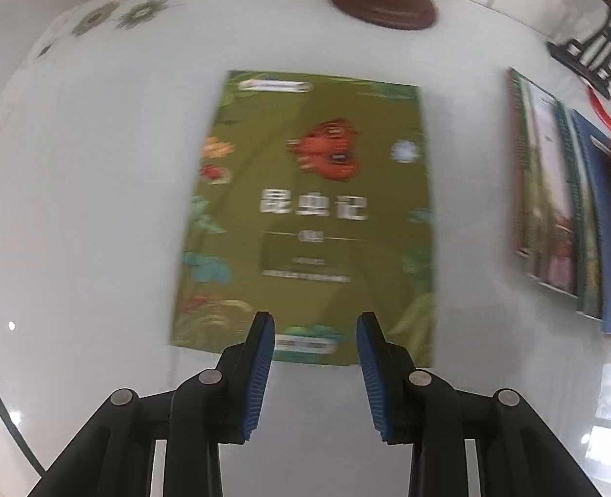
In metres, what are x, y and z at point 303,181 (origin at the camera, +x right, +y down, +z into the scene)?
(-0.002, -0.043, 0.191)

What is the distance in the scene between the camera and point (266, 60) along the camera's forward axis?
0.739ft

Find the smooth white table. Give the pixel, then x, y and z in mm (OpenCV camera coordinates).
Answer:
(72, 221), at (-184, -20, 184)

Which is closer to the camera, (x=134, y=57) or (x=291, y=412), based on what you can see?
(x=291, y=412)

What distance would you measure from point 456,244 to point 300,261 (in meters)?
0.107

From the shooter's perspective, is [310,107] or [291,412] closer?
[291,412]

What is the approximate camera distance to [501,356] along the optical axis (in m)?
0.167

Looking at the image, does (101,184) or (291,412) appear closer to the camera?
(291,412)

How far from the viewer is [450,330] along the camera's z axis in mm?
173

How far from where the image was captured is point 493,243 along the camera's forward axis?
189 mm

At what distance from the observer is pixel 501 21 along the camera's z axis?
282 millimetres

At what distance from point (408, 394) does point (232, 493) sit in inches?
6.14

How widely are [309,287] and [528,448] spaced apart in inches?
5.58

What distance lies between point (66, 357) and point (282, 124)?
0.236 meters

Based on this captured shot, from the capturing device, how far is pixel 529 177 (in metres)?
0.193

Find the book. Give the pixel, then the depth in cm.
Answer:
[304, 221], 18.4 cm

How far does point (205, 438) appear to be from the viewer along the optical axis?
0.054 meters

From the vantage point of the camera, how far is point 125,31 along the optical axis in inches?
9.65

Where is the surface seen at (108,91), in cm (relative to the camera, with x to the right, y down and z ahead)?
(-19.4, -15.2, 21.8)
